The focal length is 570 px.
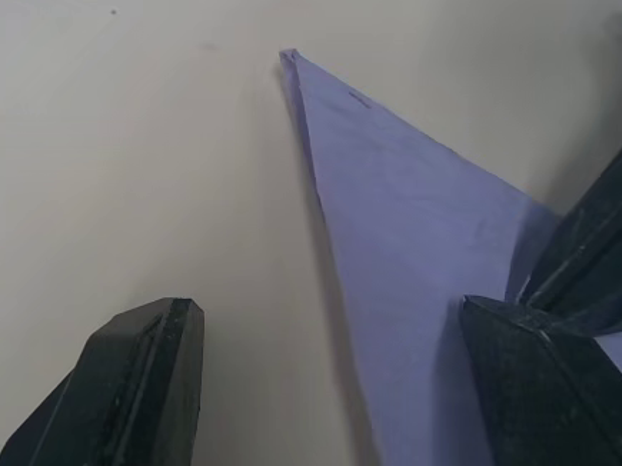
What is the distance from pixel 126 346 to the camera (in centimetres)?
6.9

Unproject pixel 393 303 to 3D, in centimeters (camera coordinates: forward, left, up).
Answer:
(10.6, -1.5, -1.3)

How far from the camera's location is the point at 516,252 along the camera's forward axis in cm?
11.2

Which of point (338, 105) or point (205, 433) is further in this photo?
point (338, 105)

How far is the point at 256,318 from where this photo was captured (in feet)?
0.356

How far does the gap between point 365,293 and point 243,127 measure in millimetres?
53

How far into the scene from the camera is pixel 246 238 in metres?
0.119

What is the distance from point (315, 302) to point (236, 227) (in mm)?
24

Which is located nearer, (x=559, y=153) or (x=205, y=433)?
(x=205, y=433)

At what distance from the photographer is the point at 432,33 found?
157 millimetres

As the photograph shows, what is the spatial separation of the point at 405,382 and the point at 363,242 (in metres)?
0.029

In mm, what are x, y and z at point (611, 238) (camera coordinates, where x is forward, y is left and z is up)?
(98, -51, -1)

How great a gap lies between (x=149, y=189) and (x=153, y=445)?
76 millimetres

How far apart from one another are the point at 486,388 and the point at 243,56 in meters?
0.105

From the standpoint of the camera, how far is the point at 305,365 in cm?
10.3

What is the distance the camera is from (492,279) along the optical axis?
107mm

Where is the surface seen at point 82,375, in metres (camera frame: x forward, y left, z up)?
(0.067, 0.028, -0.018)

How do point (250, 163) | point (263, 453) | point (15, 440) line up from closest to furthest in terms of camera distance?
1. point (15, 440)
2. point (263, 453)
3. point (250, 163)

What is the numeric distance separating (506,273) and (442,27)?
0.269ft

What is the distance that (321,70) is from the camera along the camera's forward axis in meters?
0.139

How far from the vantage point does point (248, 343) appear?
105 mm

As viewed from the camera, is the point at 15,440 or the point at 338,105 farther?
the point at 338,105

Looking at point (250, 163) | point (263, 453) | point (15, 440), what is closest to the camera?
point (15, 440)
